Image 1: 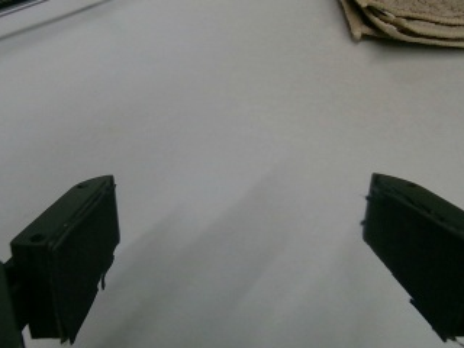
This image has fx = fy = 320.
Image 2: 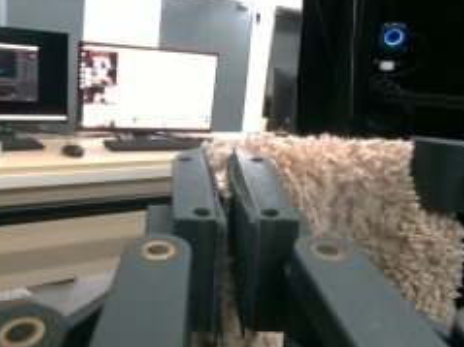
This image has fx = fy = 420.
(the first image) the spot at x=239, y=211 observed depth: 0.141 meters
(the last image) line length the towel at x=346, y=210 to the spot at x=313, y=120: 1.429 meters
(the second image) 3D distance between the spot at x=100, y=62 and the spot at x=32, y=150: 0.451 meters
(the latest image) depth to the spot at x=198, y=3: 4.693 meters
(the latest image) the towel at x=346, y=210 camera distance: 0.140 meters
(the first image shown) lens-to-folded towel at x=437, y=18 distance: 0.222 meters
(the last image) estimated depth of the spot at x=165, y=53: 1.739 meters
